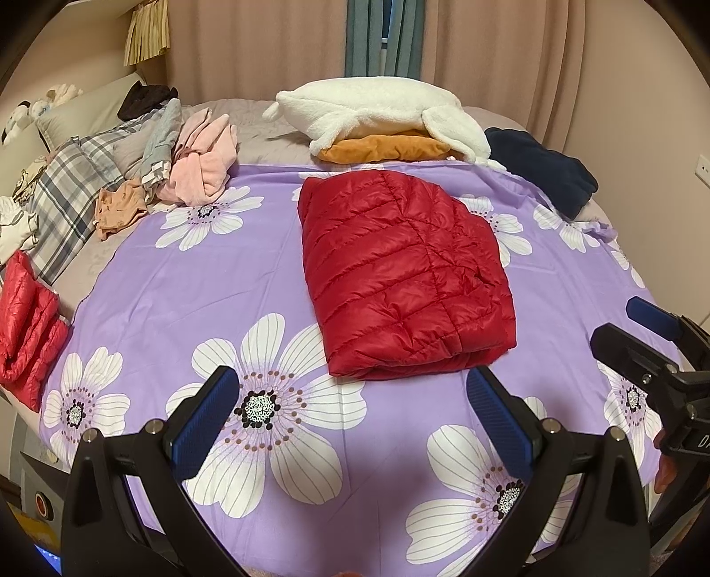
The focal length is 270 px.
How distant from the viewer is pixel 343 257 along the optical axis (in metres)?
0.279

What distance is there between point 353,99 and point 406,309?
1.666ft

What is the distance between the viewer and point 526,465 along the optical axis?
0.180 feet

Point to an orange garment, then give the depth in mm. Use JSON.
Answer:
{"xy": [386, 148], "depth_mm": 530}

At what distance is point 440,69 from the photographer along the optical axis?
0.882 metres

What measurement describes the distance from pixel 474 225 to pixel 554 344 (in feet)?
0.698

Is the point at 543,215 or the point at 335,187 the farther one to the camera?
the point at 543,215

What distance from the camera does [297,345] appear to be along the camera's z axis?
12.39 inches

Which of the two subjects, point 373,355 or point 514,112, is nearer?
point 373,355

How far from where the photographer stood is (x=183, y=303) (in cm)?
34.9

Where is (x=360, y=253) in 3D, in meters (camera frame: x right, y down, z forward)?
(0.007, -0.040, 0.275)

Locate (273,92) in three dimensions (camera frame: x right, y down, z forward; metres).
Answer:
(-0.387, -0.964, 1.014)

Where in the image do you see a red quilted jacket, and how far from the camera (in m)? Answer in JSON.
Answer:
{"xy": [401, 270], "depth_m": 0.259}

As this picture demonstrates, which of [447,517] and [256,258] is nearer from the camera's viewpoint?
[447,517]

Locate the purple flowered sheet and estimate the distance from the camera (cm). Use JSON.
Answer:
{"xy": [222, 284], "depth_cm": 37.7}

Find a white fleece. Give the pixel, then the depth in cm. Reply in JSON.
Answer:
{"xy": [377, 111], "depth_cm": 50.2}

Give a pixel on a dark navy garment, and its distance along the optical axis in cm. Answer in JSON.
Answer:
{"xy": [546, 164], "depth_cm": 49.3}

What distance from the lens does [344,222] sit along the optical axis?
29.7 cm

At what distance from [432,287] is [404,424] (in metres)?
0.142

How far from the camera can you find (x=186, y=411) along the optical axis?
0.235 feet

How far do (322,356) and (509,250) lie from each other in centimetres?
38.9

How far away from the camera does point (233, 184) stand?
1.934 feet
